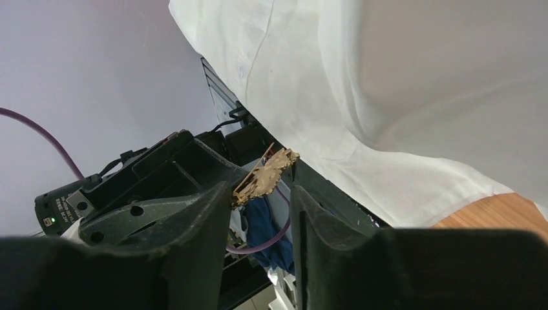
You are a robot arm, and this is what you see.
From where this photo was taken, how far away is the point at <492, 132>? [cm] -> 9.6 centimeters.
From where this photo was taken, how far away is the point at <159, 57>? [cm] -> 63.3 centimeters.
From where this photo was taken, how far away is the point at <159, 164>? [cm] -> 20.6 centimeters.
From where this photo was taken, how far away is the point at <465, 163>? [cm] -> 10.6 centimeters.
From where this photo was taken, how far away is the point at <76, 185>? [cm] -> 25.7 centimeters.
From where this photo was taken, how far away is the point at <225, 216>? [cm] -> 13.2 centimeters.
